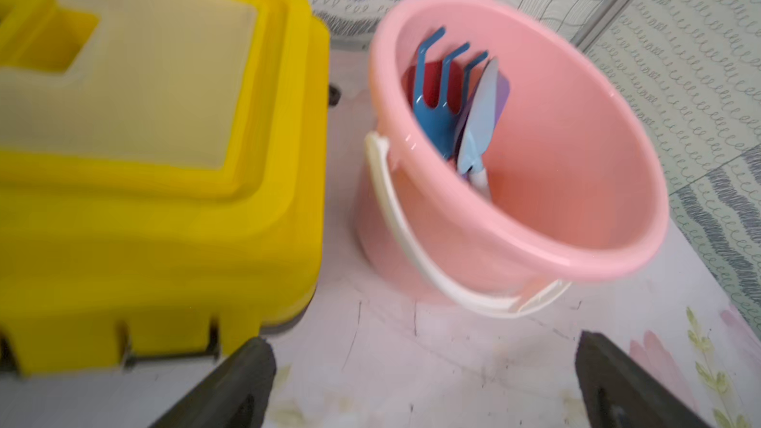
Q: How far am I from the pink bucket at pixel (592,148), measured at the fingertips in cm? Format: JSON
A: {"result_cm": 23.3}
